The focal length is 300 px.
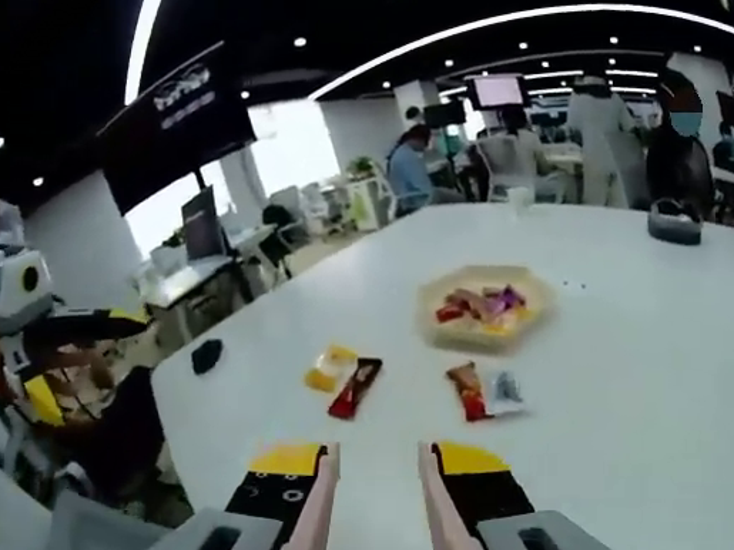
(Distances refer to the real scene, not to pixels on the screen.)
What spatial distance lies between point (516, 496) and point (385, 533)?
19.4 centimetres

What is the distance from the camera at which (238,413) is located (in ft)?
1.211

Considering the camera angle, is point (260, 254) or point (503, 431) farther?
point (260, 254)

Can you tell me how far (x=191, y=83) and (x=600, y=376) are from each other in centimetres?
110.7

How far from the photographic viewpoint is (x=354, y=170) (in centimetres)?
434.9

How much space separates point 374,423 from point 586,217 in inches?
31.98

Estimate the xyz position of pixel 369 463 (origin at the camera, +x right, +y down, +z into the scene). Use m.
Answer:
(0.001, 0.183, 0.252)

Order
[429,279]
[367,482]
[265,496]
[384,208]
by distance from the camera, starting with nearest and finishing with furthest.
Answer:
[265,496] < [367,482] < [429,279] < [384,208]

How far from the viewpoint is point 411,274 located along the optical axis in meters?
0.643

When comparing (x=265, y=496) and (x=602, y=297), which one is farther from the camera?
(x=602, y=297)

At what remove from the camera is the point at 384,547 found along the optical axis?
165mm

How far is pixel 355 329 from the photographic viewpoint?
49.9 centimetres

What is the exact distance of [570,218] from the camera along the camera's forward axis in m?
0.712

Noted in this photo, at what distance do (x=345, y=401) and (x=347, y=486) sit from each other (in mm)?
112

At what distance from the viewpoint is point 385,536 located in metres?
0.176

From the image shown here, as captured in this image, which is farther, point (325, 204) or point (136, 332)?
point (325, 204)

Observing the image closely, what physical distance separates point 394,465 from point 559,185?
7.629 ft

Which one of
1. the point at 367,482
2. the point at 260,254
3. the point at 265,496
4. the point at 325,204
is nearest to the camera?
the point at 265,496

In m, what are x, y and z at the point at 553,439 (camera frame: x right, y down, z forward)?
(0.173, 0.149, 0.208)

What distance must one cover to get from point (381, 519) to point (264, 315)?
0.545 m

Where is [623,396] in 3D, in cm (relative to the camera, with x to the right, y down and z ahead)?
(26.7, 12.0, 20.8)

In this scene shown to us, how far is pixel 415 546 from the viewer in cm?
16.0

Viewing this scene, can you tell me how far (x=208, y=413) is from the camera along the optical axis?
1.251 ft
